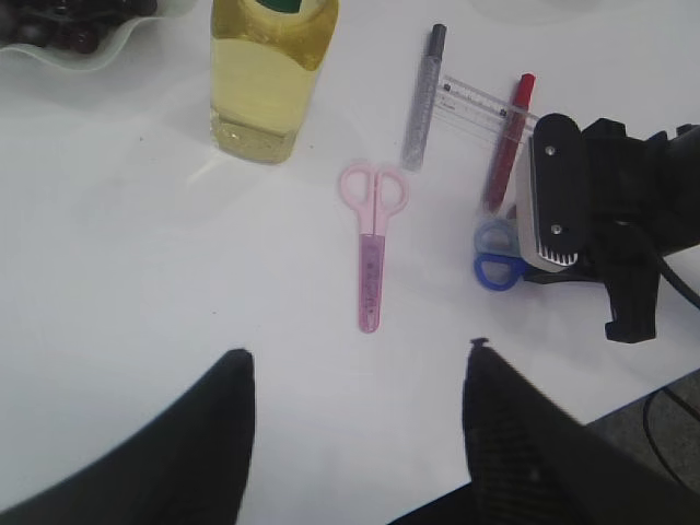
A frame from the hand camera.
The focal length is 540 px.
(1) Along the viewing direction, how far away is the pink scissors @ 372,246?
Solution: It's 38.3 centimetres away.
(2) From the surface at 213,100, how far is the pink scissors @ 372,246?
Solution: approx 14.4 centimetres
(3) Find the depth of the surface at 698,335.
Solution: Somewhere near 44.0 centimetres.
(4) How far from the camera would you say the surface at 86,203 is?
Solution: I'd estimate 34.3 centimetres.
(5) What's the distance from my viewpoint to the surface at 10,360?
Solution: 30.9 centimetres or so.
